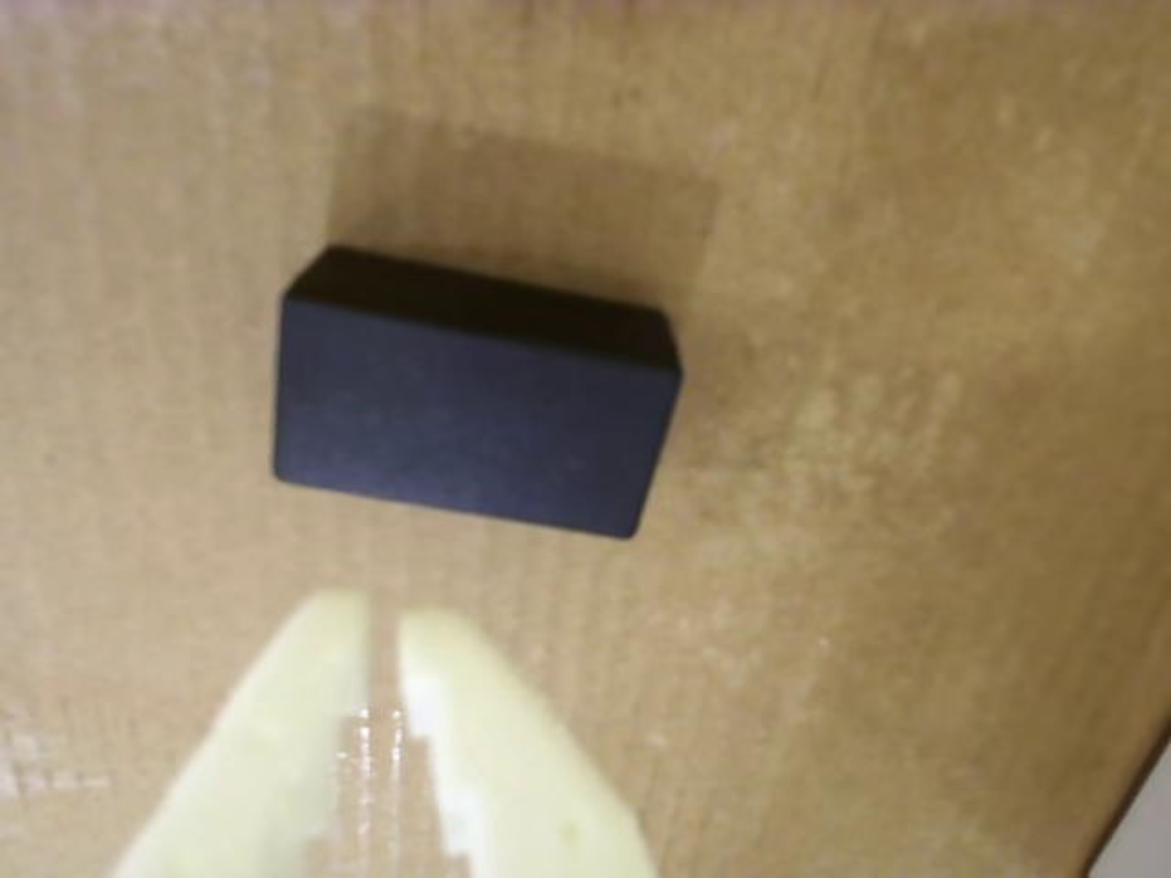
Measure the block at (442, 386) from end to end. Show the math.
Real span ≈ 3.4 cm
Edges: (278, 359), (666, 425)
Span in the image = sqrt((666 - 278)^2 + (425 - 359)^2) = 394 px
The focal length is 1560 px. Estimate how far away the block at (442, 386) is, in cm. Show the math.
Distance from the camera = focal length * real span / span in the image = 1560 * 3.4 / 394 = 13.5 cm
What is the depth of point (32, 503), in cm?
16.1
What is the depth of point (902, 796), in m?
0.197
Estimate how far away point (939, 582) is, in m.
0.176
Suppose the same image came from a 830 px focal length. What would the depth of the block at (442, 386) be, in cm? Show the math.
Distance from the camera = focal length * real span / span in the image = 830 * 3.4 / 394 = 7.2 cm
